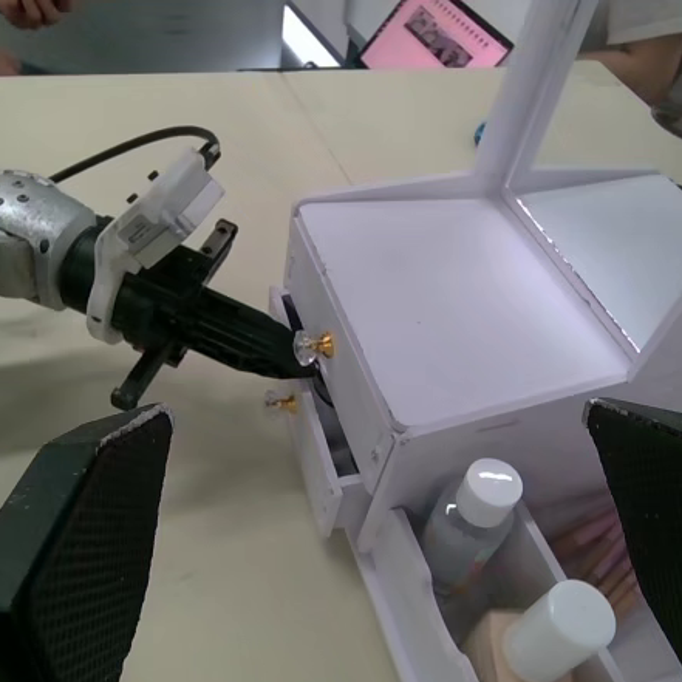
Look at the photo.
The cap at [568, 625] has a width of 26 millimeters.
